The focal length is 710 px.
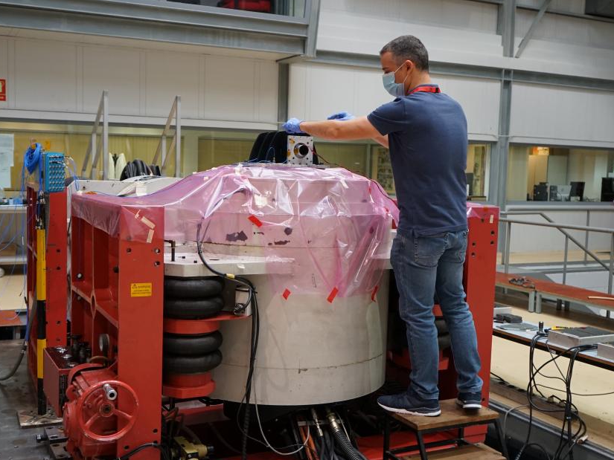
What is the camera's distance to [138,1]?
28.3ft

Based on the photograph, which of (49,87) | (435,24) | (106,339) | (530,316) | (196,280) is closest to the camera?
(196,280)

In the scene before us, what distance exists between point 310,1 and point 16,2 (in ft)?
12.1

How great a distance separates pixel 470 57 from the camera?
12.3m

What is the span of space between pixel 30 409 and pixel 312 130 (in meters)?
2.39

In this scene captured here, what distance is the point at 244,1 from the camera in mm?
9339

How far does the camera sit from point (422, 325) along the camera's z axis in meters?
2.99

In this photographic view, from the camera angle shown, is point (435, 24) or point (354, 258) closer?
point (354, 258)

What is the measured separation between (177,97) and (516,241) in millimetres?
8738

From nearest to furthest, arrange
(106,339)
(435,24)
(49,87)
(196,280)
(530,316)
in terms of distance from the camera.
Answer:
(196,280)
(106,339)
(530,316)
(49,87)
(435,24)

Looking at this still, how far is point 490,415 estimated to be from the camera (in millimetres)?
3005

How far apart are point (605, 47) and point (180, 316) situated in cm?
1362

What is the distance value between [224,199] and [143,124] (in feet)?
24.7

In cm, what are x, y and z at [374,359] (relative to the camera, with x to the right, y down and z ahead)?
(30, 58, 318)

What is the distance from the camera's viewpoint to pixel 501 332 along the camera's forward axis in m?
4.85

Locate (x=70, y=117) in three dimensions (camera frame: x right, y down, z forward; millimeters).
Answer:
(-3204, -1530, 9555)

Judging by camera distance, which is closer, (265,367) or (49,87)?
(265,367)

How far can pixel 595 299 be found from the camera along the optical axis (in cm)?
642

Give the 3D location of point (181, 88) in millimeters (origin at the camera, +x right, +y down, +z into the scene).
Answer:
(-1821, -2053, 10260)

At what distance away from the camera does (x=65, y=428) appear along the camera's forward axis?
106 inches

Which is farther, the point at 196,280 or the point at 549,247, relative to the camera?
the point at 549,247

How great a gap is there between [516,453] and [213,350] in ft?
7.78

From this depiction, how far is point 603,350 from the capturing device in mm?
4060
